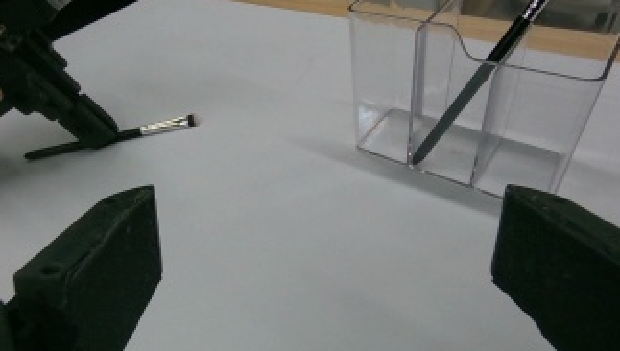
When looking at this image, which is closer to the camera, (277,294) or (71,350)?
(71,350)

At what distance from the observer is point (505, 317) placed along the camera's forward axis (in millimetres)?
199

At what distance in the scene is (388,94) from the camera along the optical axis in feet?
0.834

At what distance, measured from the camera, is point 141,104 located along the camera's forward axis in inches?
15.12

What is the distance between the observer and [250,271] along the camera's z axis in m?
0.234

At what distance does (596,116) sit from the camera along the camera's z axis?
299 mm

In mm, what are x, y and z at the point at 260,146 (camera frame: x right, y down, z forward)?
(-38, -22, 316)

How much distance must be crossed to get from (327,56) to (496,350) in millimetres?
302

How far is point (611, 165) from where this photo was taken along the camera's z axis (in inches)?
10.37

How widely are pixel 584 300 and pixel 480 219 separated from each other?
0.574 ft

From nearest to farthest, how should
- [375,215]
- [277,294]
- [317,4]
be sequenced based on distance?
[277,294]
[375,215]
[317,4]

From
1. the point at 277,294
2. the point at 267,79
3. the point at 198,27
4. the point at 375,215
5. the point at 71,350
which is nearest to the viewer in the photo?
the point at 71,350

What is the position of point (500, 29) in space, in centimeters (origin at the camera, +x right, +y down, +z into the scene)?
(11.3, -8.7, 25.4)

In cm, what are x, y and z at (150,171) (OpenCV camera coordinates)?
(-12.0, -0.3, 30.9)

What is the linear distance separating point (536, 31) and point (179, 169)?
0.247 meters

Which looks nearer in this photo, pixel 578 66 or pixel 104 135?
pixel 578 66

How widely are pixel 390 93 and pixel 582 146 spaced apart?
134 mm

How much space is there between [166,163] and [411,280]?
199 mm

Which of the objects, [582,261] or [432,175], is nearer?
[582,261]

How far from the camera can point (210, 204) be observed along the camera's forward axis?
0.907 ft

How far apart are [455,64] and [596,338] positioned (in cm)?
16.6

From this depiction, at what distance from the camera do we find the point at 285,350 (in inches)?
7.79

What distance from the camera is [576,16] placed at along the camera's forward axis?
8.94 inches
